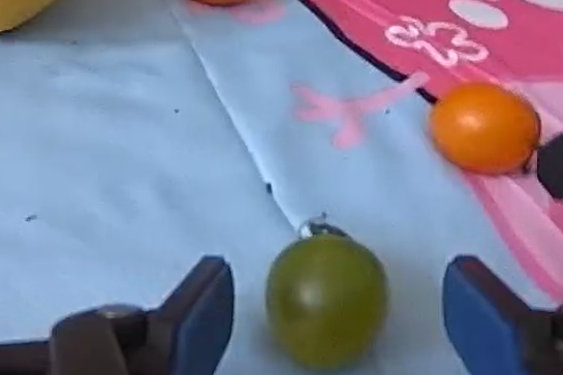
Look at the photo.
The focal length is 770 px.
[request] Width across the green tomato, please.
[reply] 27 mm
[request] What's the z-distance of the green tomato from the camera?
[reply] 158 mm
